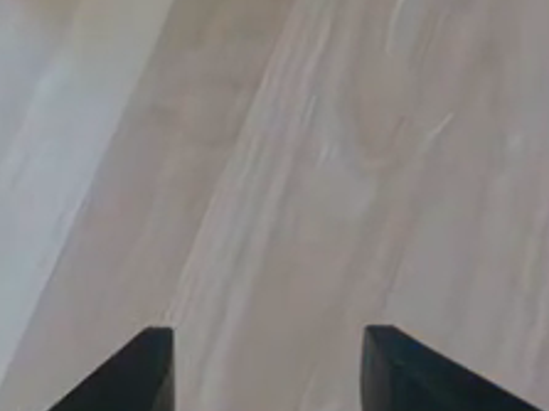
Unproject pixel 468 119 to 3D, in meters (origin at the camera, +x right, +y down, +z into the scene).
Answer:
(0.045, -0.020, 0.191)

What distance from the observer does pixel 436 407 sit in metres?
0.082

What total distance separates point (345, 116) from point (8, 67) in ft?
0.482

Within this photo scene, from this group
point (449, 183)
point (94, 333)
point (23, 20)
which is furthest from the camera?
point (23, 20)

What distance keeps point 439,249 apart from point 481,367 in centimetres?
2.8

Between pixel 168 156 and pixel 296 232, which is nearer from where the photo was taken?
pixel 296 232

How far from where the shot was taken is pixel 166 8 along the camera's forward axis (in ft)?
0.858

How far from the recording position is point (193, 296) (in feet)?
0.675

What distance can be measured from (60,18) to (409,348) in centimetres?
22.9

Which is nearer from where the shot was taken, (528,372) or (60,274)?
(528,372)

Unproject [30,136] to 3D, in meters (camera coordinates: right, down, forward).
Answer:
(-0.084, -0.024, 0.267)

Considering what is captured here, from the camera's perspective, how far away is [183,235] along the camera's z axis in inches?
8.52

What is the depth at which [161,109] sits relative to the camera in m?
0.242

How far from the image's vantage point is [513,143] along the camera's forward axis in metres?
0.183

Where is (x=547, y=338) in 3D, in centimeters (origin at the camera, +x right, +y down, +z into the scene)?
(5.3, 2.6, 16.1)

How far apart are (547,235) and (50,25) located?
19.7cm

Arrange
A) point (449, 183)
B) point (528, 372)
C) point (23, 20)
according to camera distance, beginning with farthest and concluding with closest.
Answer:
point (23, 20) > point (449, 183) > point (528, 372)

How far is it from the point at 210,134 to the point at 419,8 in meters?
0.065

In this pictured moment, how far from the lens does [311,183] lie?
0.204 metres

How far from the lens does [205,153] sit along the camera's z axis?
0.740ft

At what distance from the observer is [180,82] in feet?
0.799

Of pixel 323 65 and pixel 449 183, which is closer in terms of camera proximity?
pixel 449 183
